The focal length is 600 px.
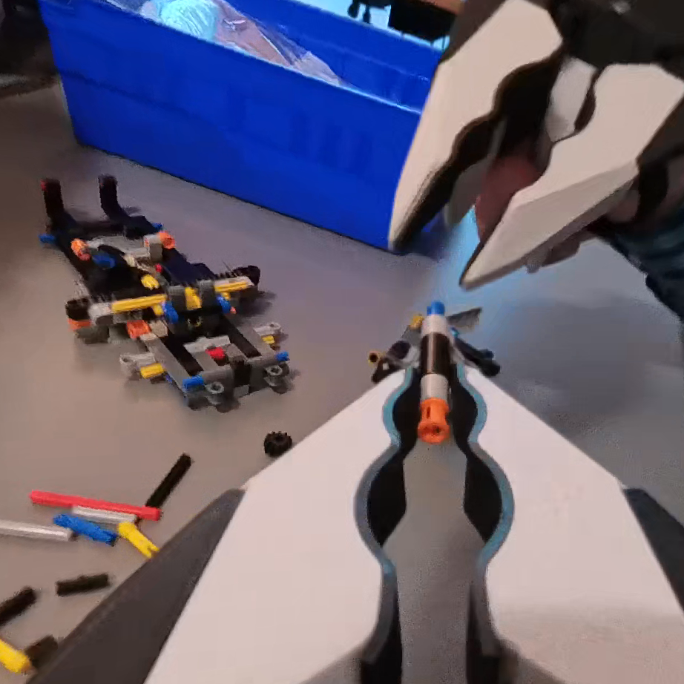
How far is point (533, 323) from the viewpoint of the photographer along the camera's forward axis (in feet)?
1.383

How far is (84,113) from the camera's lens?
0.509 meters

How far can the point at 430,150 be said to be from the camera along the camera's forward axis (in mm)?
182

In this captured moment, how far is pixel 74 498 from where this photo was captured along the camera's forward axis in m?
0.246

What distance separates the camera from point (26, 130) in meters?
0.529

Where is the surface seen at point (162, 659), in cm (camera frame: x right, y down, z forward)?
(-2.0, 3.7, 6.8)

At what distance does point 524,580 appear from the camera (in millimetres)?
72

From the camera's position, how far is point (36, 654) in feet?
0.636

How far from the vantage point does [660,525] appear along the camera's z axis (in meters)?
0.078

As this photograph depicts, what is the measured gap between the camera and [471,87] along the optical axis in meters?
0.192
